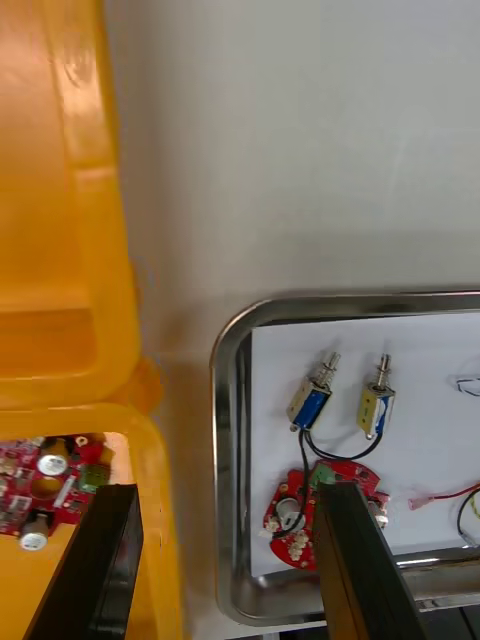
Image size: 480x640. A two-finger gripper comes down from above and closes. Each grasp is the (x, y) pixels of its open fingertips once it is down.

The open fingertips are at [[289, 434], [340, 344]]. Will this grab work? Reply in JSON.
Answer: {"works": true}

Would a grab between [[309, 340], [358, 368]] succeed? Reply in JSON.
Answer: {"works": false, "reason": "slips"}

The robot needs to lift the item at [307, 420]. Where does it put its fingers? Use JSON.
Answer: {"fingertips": [[288, 376], [339, 398]]}

